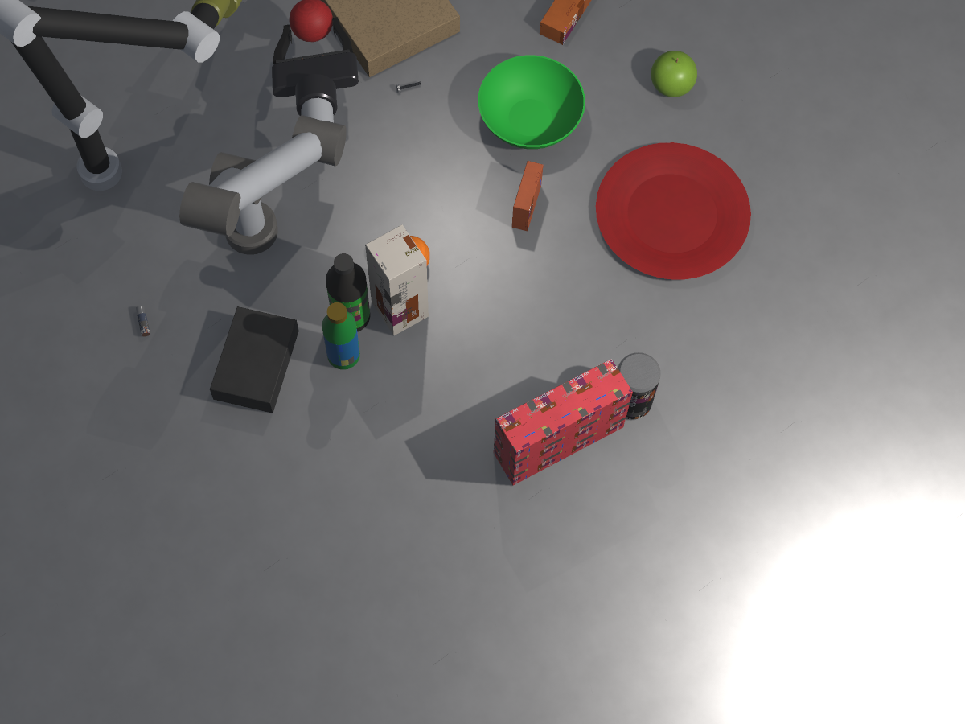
### I want to know how far the spot at pixel x=626, y=213 is from the camera.
A: 0.46 metres B: 0.83 metres C: 1.50 metres D: 2.71 metres
D

### which is deeper the spot at pixel x=716, y=30 or the bottle at pixel x=340, y=337
A: the bottle at pixel x=340, y=337 B: the spot at pixel x=716, y=30
B

### The plate at pixel x=673, y=211 and the spot at pixel x=626, y=213: distance?
A: 0.04 metres B: 0.08 metres C: 0.02 metres D: 0.01 metres
B

### Measure the spot at pixel x=253, y=221 to the bottle at pixel x=340, y=337, straight line.
A: 0.56 metres B: 0.13 metres C: 0.27 metres
C

### Estimate depth: the plate at pixel x=673, y=211.
A: 5.43 metres B: 2.71 metres C: 10.88 metres D: 1.36 metres
B

